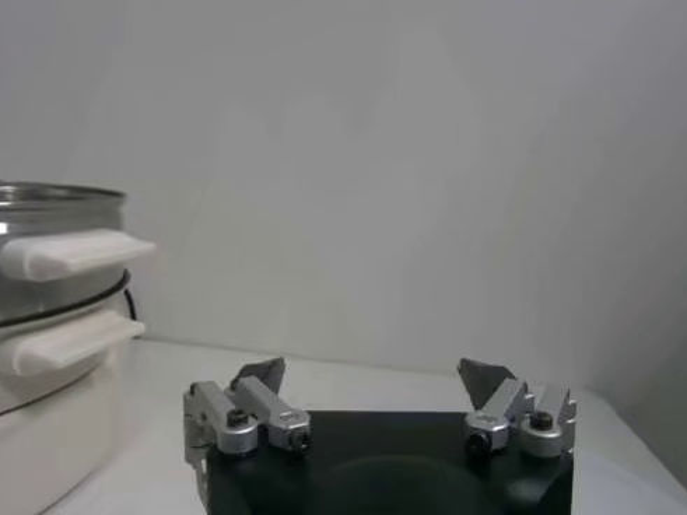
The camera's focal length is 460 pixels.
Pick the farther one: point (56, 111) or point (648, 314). I think point (56, 111).
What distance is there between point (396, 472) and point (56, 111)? Best guess: 0.699 m.
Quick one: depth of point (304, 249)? Estimated at 0.605 m.
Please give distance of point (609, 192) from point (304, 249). Around 0.376 m, point to point.
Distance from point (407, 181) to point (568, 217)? The distance is about 0.197 m.
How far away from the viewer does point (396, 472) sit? 0.134 m from the camera.
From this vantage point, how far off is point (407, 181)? Somewhere near 0.567 m.
